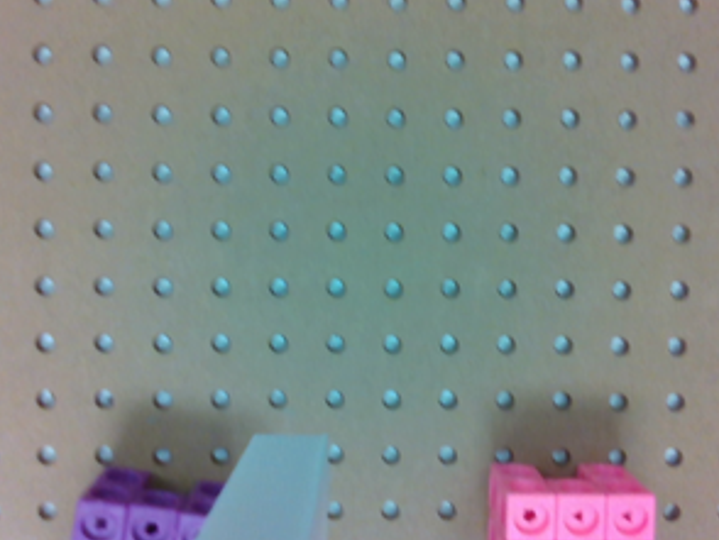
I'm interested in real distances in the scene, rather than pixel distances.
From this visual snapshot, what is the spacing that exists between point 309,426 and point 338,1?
16.7 centimetres

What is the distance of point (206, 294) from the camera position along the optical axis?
29.6 centimetres

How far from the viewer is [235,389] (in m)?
0.297

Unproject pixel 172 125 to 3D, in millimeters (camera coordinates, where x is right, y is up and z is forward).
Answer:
(-73, 56, 293)

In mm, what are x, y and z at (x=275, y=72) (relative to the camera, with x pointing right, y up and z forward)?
(-33, 77, 293)

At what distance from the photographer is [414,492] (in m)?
0.298

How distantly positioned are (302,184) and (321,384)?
0.079 metres

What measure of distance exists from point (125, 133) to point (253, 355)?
0.327 feet

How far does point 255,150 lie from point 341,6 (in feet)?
0.215

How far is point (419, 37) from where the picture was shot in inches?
11.52

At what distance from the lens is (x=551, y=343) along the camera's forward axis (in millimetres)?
297

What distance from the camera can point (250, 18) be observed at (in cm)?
29.2

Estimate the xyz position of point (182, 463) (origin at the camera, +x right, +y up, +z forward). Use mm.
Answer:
(-70, -76, 298)

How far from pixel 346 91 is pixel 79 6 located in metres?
0.108

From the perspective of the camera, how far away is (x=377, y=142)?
0.294 metres

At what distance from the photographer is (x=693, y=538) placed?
0.299 m

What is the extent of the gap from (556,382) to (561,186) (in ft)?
0.254

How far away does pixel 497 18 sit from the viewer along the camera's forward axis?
29.3 centimetres
